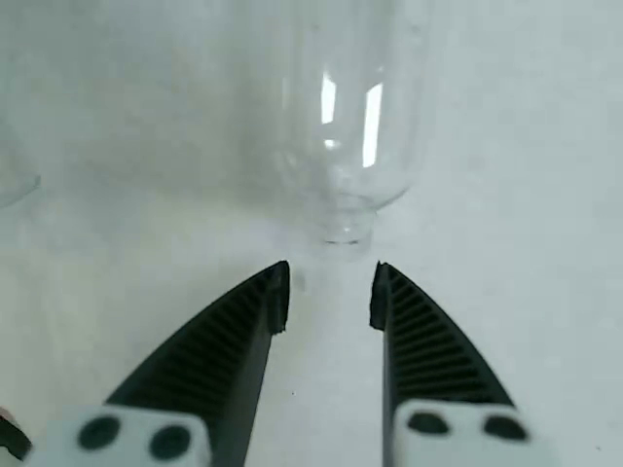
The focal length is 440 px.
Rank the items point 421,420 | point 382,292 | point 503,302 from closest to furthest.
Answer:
1. point 421,420
2. point 382,292
3. point 503,302

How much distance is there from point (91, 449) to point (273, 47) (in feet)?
0.348

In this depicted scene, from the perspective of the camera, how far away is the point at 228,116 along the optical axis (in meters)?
0.133

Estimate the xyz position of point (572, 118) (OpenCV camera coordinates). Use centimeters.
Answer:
(8.5, -3.5, 14.1)

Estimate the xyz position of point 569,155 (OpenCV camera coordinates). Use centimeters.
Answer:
(8.7, -2.4, 14.6)

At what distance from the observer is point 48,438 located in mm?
73

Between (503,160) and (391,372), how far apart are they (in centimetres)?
8.8

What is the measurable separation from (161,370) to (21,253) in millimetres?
84

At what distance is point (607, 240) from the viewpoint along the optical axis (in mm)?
160

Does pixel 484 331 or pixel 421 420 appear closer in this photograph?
pixel 421 420

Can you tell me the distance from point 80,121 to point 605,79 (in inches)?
6.30

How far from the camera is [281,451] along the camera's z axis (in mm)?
189

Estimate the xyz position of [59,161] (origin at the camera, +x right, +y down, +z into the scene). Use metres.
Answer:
(-0.074, -0.021, 0.134)

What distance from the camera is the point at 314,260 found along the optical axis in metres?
0.154

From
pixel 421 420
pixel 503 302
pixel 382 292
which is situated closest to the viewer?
pixel 421 420

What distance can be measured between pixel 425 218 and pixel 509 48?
57mm

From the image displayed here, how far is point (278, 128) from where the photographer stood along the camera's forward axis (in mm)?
135

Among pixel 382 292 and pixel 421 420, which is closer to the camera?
pixel 421 420

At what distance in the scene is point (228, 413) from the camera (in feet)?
0.283

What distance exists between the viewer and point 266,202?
144mm

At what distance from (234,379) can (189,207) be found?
6.6cm

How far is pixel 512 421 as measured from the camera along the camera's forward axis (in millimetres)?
77

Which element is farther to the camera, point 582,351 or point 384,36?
point 582,351
